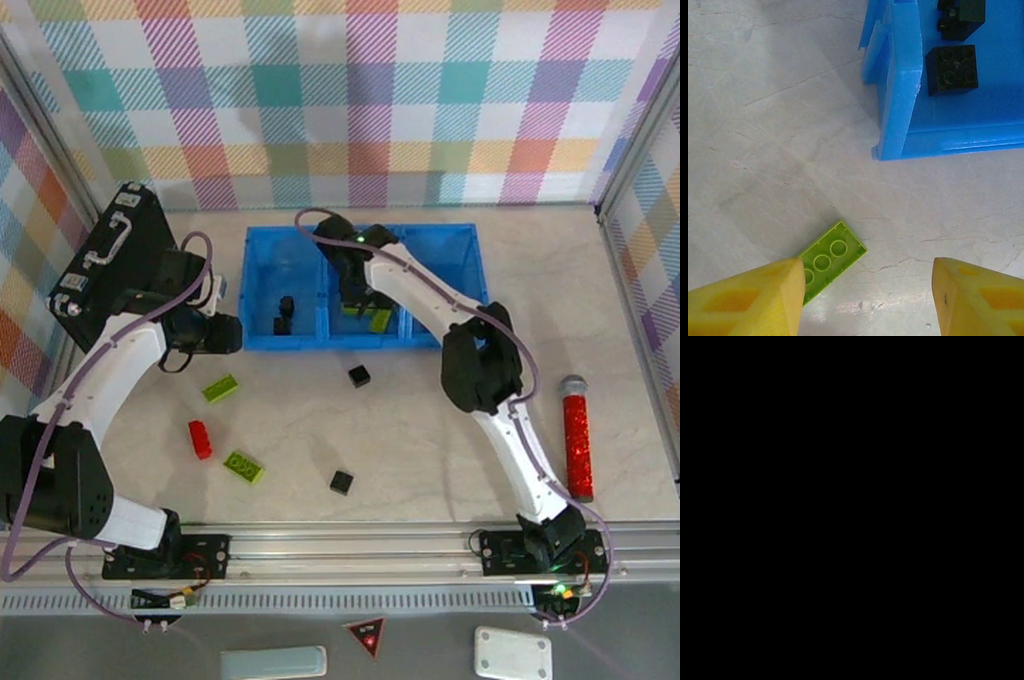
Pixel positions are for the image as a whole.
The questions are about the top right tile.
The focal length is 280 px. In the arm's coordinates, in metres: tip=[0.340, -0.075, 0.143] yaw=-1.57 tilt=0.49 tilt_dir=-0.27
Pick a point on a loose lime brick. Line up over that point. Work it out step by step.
Loose lime brick: pixel (829, 258)
Where the gripper would land: (845, 216)
Error right in the image ≈ -0.012 m
Error up in the image ≈ -0.029 m
Image right, in the arm's axes = (cos(yaw), sin(yaw)) = (cos(-1.57), sin(-1.57)) = (0.001, -1.000)
Image up, in the arm's axes = (-sin(yaw), cos(yaw)) = (1.000, 0.001)
Move = error right × image right + error up × image up = -0.012 × (0.001, -1.000) + (-0.029) × (1.000, 0.001) = (-0.029, 0.012) m
Target = tip + move = (0.340, -0.075) + (-0.029, 0.012) = (0.311, -0.063) m
Length of the move = √((-0.029)² + 0.012²) = 0.031 m
Already lined up (within 0.02 m)? 0.031 ≥ 0.02, so no
